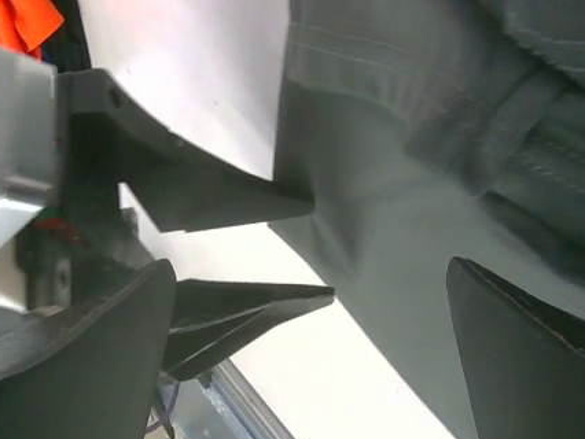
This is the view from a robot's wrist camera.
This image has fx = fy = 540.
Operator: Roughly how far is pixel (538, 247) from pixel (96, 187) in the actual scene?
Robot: My estimate is 15.4 centimetres.
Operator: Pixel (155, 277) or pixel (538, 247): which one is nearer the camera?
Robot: Pixel (155, 277).
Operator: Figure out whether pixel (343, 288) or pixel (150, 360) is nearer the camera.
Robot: pixel (150, 360)
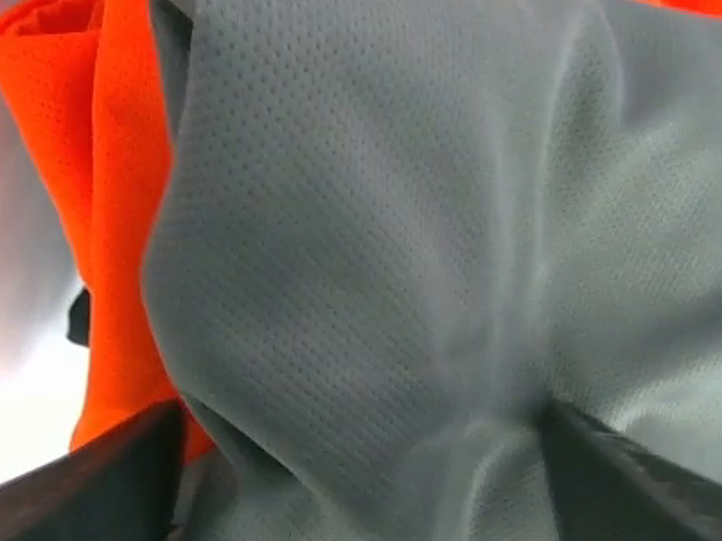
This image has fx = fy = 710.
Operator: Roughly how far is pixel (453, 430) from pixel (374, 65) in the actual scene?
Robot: My estimate is 5.8 centimetres.
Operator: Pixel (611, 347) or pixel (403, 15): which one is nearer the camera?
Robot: Pixel (403, 15).
